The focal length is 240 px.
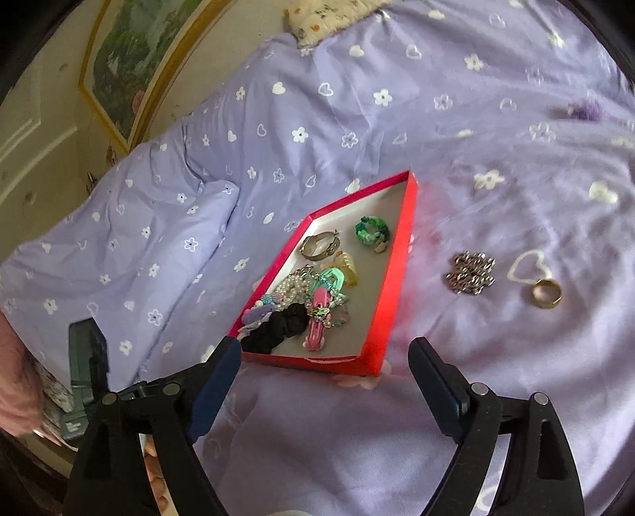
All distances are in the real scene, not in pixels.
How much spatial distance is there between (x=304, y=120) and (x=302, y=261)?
0.415 meters

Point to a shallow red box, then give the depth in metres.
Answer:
[392, 278], 0.187 metres

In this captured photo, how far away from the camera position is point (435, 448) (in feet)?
0.266

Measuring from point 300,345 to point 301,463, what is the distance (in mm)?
126

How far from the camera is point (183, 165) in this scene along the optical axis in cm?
81.5

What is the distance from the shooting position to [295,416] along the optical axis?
13.5 cm

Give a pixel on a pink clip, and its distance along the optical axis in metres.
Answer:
[317,325], 0.215 metres

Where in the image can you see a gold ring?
(547,293)

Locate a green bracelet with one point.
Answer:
(371, 232)

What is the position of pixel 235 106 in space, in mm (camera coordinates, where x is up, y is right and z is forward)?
(504, -263, 582)

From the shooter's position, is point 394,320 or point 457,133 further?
point 457,133

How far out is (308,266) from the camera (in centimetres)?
34.6

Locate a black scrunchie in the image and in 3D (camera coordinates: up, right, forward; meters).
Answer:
[277, 331], at (-0.061, -0.046, 0.244)

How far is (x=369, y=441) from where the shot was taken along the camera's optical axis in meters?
0.100

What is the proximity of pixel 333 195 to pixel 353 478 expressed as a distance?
47.6cm

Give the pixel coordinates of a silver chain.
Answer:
(470, 272)

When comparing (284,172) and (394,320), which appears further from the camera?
(284,172)

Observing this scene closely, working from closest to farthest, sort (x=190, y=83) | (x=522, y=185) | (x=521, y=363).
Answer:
(x=521, y=363)
(x=522, y=185)
(x=190, y=83)

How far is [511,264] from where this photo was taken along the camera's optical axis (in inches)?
5.70

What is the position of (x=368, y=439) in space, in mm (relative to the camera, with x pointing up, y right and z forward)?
(-85, 23, 102)

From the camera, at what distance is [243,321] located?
0.266 metres

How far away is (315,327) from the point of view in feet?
0.705

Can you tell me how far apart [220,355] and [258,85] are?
712 mm
